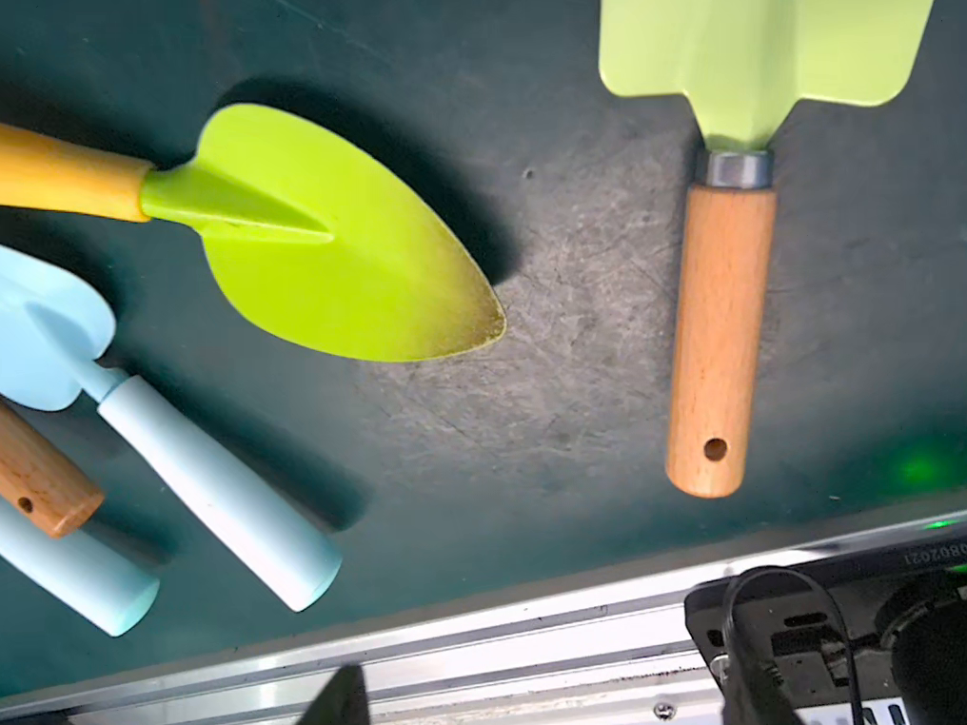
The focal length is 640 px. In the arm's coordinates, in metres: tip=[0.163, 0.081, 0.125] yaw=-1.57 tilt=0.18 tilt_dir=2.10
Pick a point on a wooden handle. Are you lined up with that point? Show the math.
Wooden handle: at (724, 324)
Where the gripper would land: (614, 303)
Gap right in the image ≈ 0.030 m
Gap up in the image ≈ 0.008 m (measured parallel to the ground, though from here the point appears below the landing spot)
Image right, in the arm's axes = (cos(yaw), sin(yaw)) = (cos(-1.57), sin(-1.57)) = (0.001, -1.000)
Image up, in the arm's axes = (-sin(yaw), cos(yaw)) = (1.000, 0.001)
Move = gap right × image right + gap up × image up = 0.030 × (0.001, -1.000) + 0.008 × (1.000, 0.001) = (0.008, -0.030) m
New position = tip + move = (0.163, 0.081) + (0.008, -0.030) = (0.171, 0.051) m
Distance to move = √(0.008² + (-0.030)²) = 0.031 m
Lined up (within 0.02 m)? 0.031 ≥ 0.02, so no
